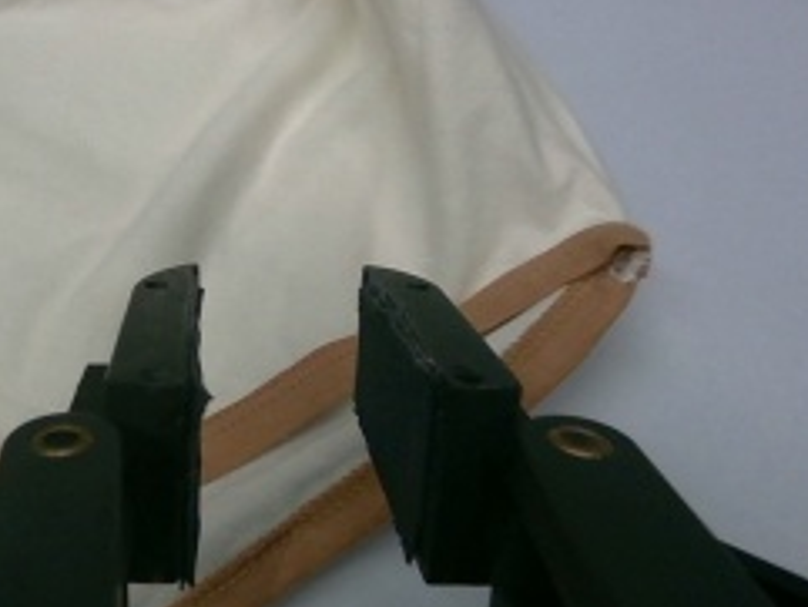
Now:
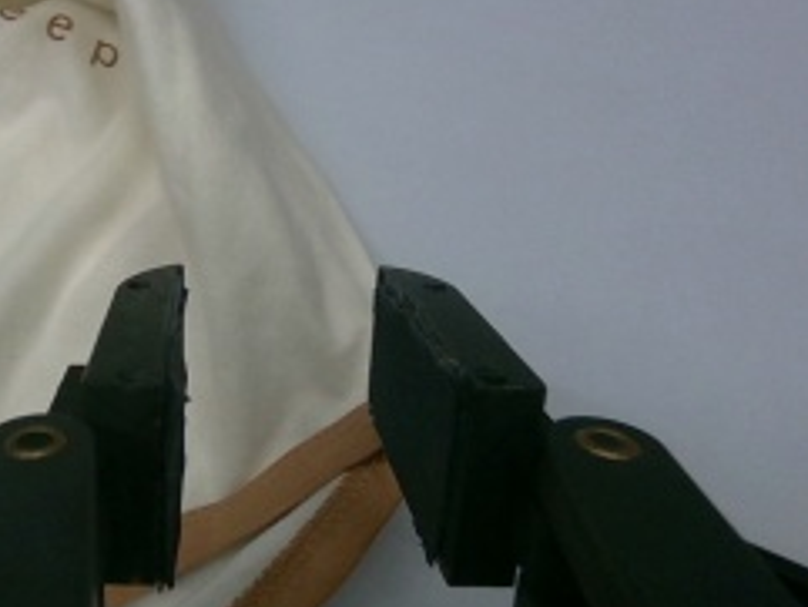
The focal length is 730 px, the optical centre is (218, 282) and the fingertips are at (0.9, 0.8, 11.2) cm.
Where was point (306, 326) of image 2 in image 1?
[525, 163]
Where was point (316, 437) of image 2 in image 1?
[529, 263]
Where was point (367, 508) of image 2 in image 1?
[589, 314]
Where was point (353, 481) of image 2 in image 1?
[574, 292]
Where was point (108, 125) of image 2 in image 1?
[309, 3]
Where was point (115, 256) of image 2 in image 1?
[325, 111]
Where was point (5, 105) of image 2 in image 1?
out of view
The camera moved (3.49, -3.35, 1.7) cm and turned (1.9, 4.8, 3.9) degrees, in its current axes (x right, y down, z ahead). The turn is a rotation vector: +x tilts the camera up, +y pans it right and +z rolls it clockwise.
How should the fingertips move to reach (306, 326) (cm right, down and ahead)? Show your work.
In image 1: (525, 163)
Lens distortion: small
Without the rotation = (525, 163) rotated by (-1.9, -4.8, -3.9) degrees = (446, 173)
Disparity in y = 173 - 326 = -153 px
Pixels from centre = 173 - 282 = -109 px
Depth = (focal length · move down - pixels from centre · move ahead) / disparity = (730 · (-3.35) - (-109) · 1.7) / (-153) = (-2445.5 - (-185.3)) / (-153) = -2260.2 / (-153) = 14.8 cm
Right of the camera = (x - centre x) · depth / focal length = (306 - 218) · 14.8 / 730 = 1.8 cm
Down from the camera = (y - centre y) · depth / focal length = (326 - 282) · 14.8 / 730 = 0.9 cm
From the fingertips = (right, down, depth) - fingertips = (1.8, 0.9, 14.8) - (0.9, 0.8, 11.2) = (0.9, 0.1, 3.6) cm
Between the fingers? no
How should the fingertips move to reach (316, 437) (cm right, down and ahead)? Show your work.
In image 1: (529, 263)
Lens distortion: small
Without the rotation = (529, 263) rotated by (-1.9, -4.8, -3.9) degrees = (458, 269)
Disparity in y = 269 - 437 = -168 px
Pixels from centre = 269 - 282 = -13 px
Depth = (focal length · move down - pixels from centre · move ahead) / disparity = (730 · (-3.35) - (-13) · 1.7) / (-168) = (-2445.5 - (-22.1)) / (-168) = -2423.4 / (-168) = 14.4 cm
Right of the camera = (x - centre x) · depth / focal length = (316 - 218) · 14.4 / 730 = 1.9 cm
Down from the camera = (y - centre y) · depth / focal length = (437 - 282) · 14.4 / 730 = 3.1 cm
From the fingertips = (right, down, depth) - fingertips = (1.9, 3.1, 14.4) - (0.9, 0.8, 11.2) = (1.0, 2.3, 3.2) cm
Between the fingers? no
